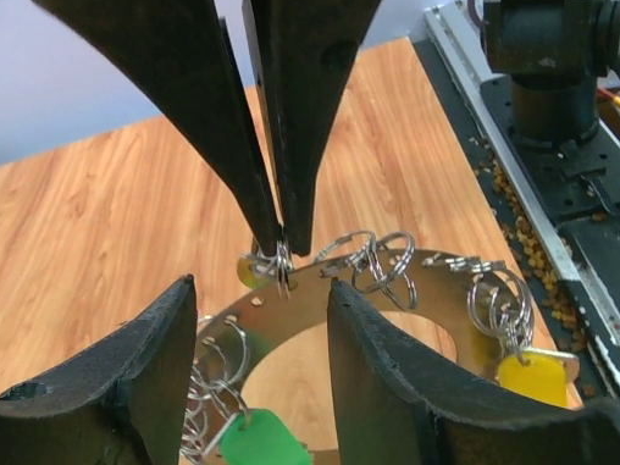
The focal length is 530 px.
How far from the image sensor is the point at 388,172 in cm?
49.8

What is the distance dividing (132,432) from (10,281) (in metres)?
0.557

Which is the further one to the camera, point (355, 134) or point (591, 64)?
point (355, 134)

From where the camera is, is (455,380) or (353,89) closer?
(455,380)

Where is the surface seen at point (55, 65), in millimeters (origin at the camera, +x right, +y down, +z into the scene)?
(-362, -238, 719)

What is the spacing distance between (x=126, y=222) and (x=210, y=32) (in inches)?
20.12

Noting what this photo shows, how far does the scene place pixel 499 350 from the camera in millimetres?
177

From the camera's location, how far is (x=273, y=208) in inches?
5.59

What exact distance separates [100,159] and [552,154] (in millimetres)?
530

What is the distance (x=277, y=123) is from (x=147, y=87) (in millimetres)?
32

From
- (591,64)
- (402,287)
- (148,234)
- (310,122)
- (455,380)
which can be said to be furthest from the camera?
(148,234)

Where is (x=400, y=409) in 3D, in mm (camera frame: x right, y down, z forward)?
(12, 24, 74)

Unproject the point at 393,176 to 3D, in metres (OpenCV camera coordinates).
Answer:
(0.076, -0.052, 0.495)

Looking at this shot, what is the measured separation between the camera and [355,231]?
1.505ft

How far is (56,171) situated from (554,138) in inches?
23.35

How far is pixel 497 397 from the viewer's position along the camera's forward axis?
0.078 m

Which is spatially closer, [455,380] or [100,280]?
[455,380]

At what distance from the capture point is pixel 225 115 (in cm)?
10.8

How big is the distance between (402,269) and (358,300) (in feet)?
0.135

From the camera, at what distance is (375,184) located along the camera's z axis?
19.38 inches

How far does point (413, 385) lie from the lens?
0.083 meters

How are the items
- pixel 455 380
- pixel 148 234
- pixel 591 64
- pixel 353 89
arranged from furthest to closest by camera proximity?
1. pixel 353 89
2. pixel 148 234
3. pixel 591 64
4. pixel 455 380

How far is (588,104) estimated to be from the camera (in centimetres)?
42.5
